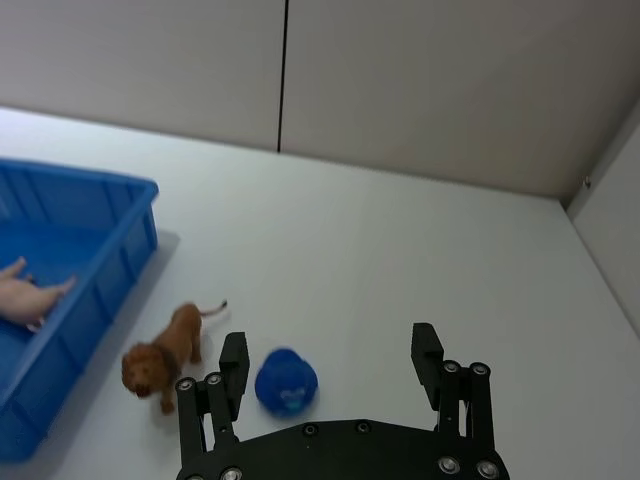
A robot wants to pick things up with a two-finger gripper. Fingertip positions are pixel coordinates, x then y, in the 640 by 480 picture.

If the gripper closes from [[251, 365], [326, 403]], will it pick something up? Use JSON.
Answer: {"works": true}

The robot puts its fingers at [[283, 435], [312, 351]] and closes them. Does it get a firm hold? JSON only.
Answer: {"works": true}

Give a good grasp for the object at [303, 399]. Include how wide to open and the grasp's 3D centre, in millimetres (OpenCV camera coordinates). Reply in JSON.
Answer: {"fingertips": [[241, 380], [329, 391]], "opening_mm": 68, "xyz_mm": [-25, 112, 301]}

